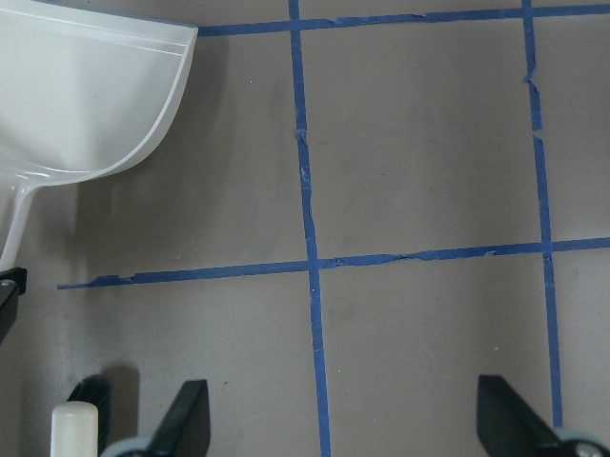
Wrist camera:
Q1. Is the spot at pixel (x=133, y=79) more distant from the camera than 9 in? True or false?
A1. true

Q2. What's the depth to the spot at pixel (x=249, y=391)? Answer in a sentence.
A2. It's 17.3 in away.

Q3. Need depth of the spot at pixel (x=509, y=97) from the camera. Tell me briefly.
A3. Approximately 17.7 in.

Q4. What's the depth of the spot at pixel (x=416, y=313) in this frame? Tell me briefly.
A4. Approximately 17.6 in.

